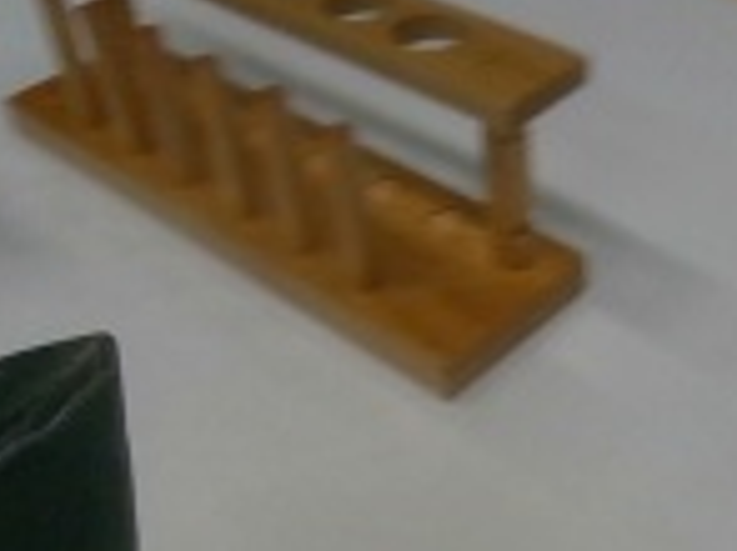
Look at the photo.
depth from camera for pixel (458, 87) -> 29.8cm
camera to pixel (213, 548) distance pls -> 29.3cm
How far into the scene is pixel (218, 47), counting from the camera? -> 51.1cm
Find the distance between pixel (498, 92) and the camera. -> 29.2cm
